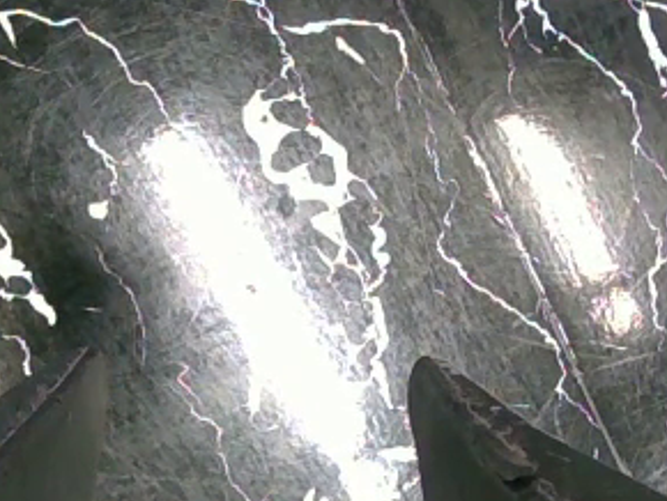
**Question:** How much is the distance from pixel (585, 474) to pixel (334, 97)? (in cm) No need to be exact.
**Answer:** 20cm

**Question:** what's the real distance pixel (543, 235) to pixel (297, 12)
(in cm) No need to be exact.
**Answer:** 11cm

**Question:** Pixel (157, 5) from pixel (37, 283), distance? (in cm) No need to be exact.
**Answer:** 9cm

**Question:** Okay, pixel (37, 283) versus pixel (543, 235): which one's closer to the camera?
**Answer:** pixel (37, 283)

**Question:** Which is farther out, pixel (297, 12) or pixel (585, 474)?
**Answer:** pixel (297, 12)

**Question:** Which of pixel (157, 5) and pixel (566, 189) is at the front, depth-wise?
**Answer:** pixel (157, 5)

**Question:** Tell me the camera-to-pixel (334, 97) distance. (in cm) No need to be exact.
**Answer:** 28cm

